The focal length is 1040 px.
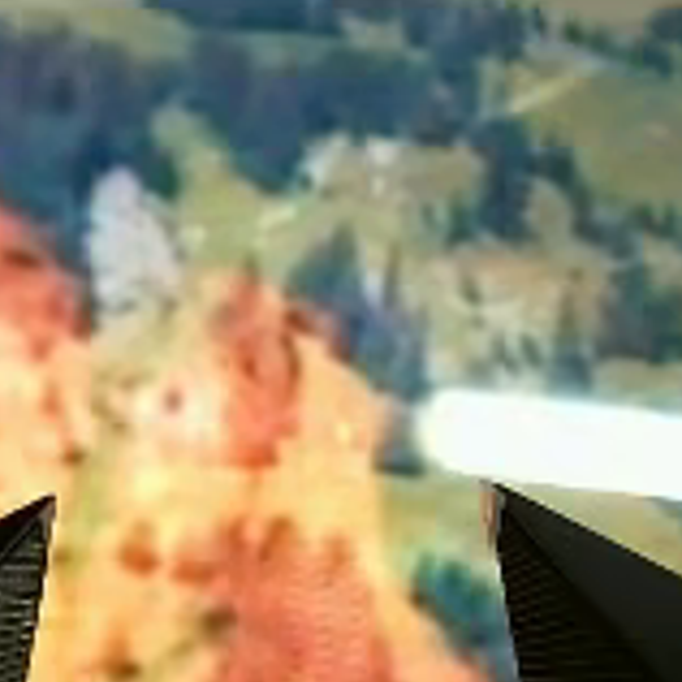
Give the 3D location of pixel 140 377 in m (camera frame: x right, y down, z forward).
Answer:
(-0.057, 0.010, 0.293)

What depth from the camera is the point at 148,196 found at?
0.310 m

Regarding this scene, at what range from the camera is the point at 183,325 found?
30.0 cm

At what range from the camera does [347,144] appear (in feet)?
1.064

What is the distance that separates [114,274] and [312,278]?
2.31 inches

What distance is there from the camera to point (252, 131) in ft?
1.054

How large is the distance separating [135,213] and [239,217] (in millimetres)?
31

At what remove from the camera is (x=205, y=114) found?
0.321 metres

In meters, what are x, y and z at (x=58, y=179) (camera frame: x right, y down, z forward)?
(-0.085, -0.049, 0.308)

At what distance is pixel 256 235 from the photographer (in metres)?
0.311

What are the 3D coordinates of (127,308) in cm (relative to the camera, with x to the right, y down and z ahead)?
(-6.2, -0.9, 29.9)

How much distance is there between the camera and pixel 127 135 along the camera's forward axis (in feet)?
1.034

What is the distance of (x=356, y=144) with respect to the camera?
325 mm

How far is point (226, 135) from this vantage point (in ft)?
1.049
